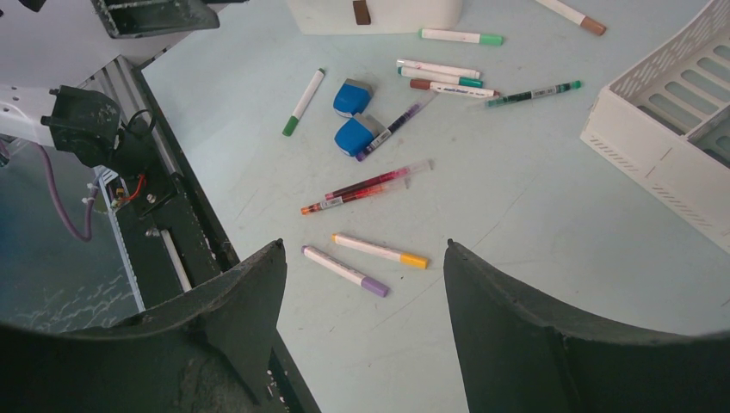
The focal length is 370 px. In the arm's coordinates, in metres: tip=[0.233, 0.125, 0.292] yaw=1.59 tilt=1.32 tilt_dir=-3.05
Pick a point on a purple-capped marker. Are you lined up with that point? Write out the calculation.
Purple-capped marker: pixel (366, 281)
Where the gripper would land, going straight down: (433, 327)
Gap right in the picture ≈ -0.073 m
Gap up in the picture ≈ 0.051 m
Picture right, in the arm's axes = (cos(yaw), sin(yaw)) = (cos(1.59), sin(1.59)) = (-0.019, 1.000)
Picture up, in the arm's axes = (-sin(yaw), cos(yaw)) = (-1.000, -0.019)
Move = gap right * picture right + gap up * picture up = -0.073 * (-0.019, 1.000) + 0.051 * (-1.000, -0.019) = (-0.050, -0.074) m
Goal = tip + move = (0.233, 0.125) + (-0.050, -0.074) = (0.183, 0.051) m
Distance to move = sqrt((-0.050)^2 + (-0.074)^2) = 0.089 m
Lined up (within 0.02 m)? 0.089 >= 0.02, so no
